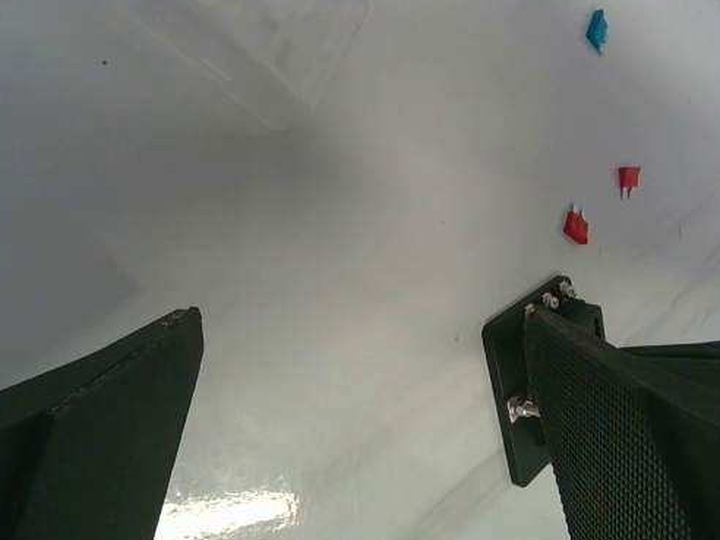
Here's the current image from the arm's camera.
<question>Compare the depth of the point at (303, 205) and the point at (79, 130). Which is farther?</question>
<answer>The point at (303, 205) is the farther one.</answer>
<question>Not the pixel distance, the real one: how far is the point at (392, 53) from the point at (584, 466)? (in cm)</question>
<answer>Roughly 16.4cm in a straight line.</answer>
<question>Judging from the image, how far is the point at (372, 308) from the point at (331, 378)? (in cm)</question>
<answer>About 3.0cm.</answer>
<question>Does the point at (331, 378) fall at a range of less than 10cm from the camera? True or false?</question>
<answer>false</answer>
<question>From the camera, how far is the point at (392, 53)? (in cm)</question>
<answer>The camera is 21.7cm from the point at (392, 53).</answer>
<question>Would you say the point at (261, 495) is behind the point at (584, 466), depth-wise, from the camera's view? True or false?</question>
<answer>true</answer>
<question>is the point at (372, 308) further away than 30cm from cam
True or false?</question>
<answer>false</answer>
